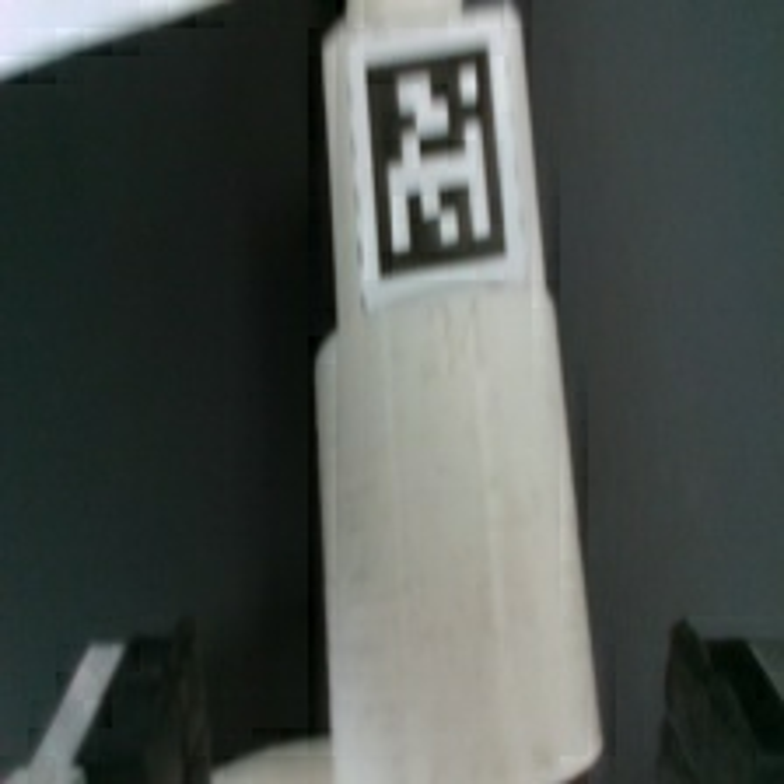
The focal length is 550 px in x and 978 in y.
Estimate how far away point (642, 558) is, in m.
0.122
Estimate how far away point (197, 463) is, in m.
0.114
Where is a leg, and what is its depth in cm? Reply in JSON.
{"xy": [439, 421], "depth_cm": 7.5}
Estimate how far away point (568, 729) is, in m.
0.074
